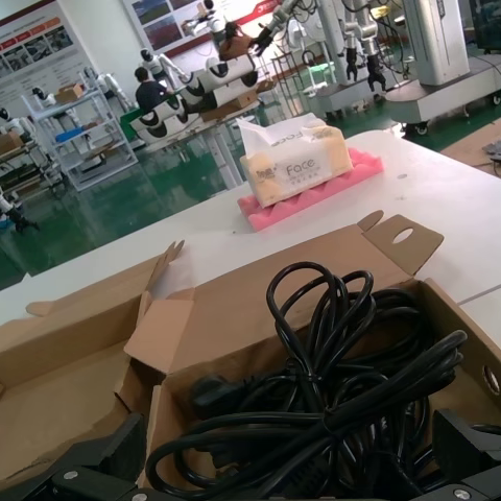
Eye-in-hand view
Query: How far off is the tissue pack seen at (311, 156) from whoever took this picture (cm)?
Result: 62.3 cm.
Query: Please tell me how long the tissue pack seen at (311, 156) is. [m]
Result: 0.160 m.
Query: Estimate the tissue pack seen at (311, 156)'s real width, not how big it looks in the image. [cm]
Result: 9.2 cm.
